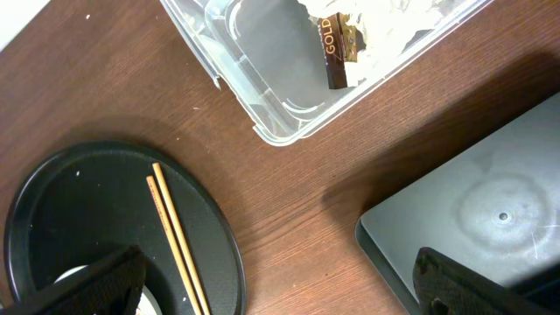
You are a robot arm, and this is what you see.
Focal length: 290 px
what is distance of the round black tray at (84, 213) to the camera
No need to be exact.
Answer: around 391 mm
From the jaws, how far left or right is the round black tray? No need to be exact.
Answer: 270 mm to the left
